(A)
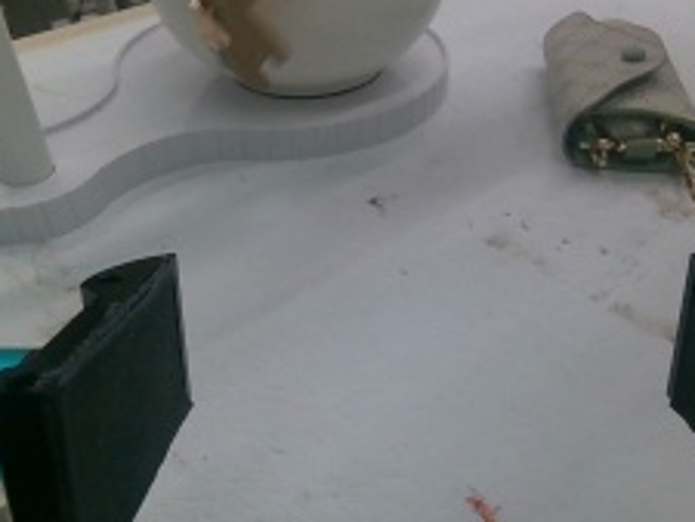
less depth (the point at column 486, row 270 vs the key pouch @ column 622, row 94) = The point at column 486, row 270.
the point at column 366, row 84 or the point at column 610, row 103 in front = The point at column 610, row 103.
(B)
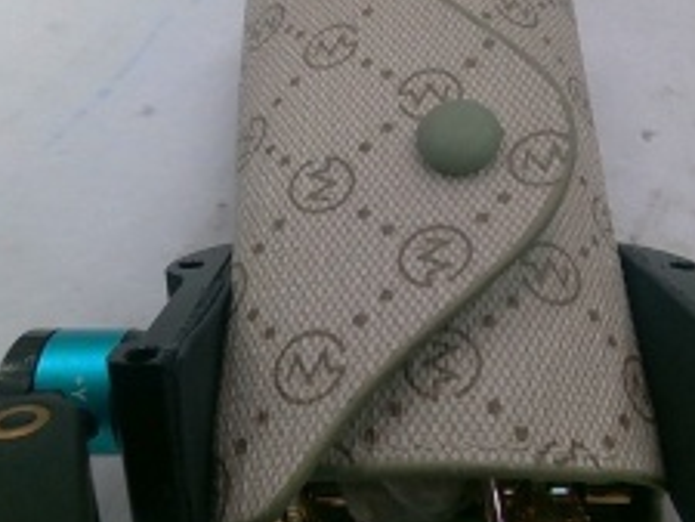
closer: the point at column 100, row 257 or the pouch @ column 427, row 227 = The pouch @ column 427, row 227.
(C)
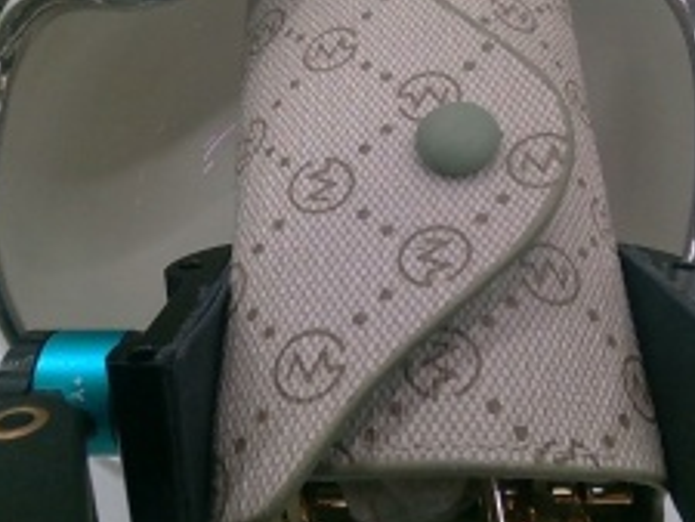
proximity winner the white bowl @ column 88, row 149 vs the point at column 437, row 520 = The point at column 437, row 520.
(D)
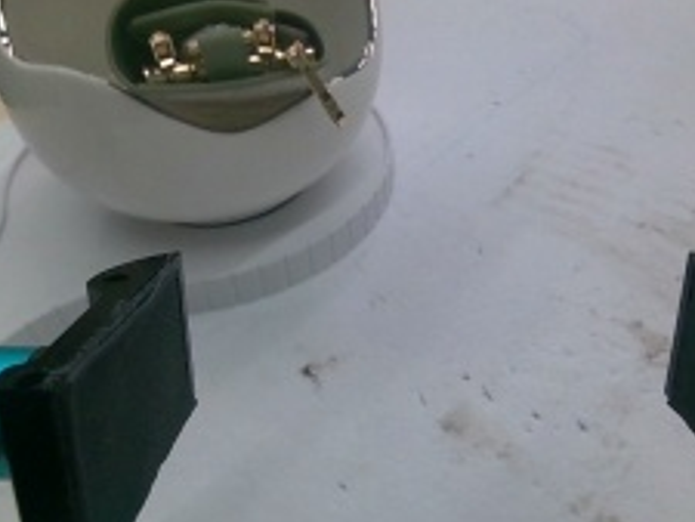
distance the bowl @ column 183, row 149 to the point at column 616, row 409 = 15.5 cm.
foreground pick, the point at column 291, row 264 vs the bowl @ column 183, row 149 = The bowl @ column 183, row 149.
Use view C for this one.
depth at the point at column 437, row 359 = 6.9 cm.
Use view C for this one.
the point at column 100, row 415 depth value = 7.6 cm.
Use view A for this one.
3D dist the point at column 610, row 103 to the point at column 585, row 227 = 6.1 cm.
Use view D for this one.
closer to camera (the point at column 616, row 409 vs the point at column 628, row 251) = The point at column 616, row 409.
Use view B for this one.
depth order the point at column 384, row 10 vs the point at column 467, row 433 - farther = The point at column 384, row 10.
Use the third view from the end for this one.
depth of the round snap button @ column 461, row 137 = 7.6 cm.
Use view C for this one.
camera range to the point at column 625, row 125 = 11.9 cm.
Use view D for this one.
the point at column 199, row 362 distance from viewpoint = 22.9 cm.
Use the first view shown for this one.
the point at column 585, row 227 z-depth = 25.3 cm.
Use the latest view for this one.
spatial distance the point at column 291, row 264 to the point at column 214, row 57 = 8.4 cm.
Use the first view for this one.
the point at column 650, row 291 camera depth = 22.4 cm.
